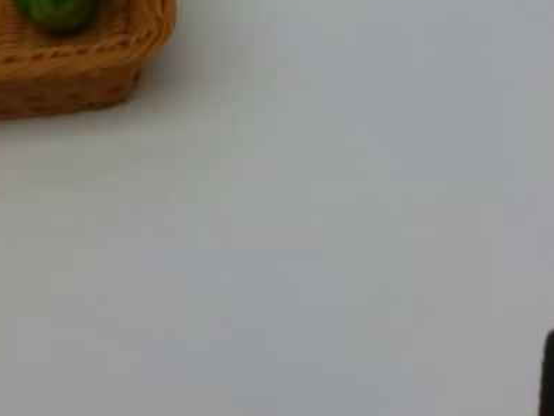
1. Out of pixel (263, 96) and pixel (153, 396), which one is the farther away?
Pixel (263, 96), I'd say.
2. What's the depth of pixel (101, 395) in this frame?
Close to 0.380 m.
3. What's the z-distance of pixel (541, 197) from the camera?
0.445 m.
4. Depth comparison between pixel (291, 38) and pixel (81, 413): which is farther?
Pixel (291, 38) is farther.
